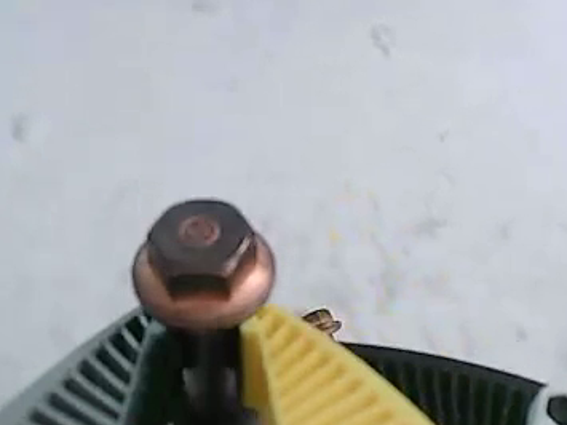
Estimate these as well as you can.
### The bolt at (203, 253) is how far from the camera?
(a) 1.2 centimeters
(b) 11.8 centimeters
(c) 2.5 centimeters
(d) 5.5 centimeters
(b) 11.8 centimeters

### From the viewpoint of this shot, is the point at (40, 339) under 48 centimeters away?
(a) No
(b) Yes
(b) Yes

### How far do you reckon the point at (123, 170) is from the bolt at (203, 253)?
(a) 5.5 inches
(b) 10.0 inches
(b) 10.0 inches

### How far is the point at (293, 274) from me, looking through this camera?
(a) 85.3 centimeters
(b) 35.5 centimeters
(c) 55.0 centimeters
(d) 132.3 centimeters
(b) 35.5 centimeters

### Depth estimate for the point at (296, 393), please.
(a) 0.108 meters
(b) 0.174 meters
(a) 0.108 meters

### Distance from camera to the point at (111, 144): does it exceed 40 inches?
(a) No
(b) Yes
(a) No

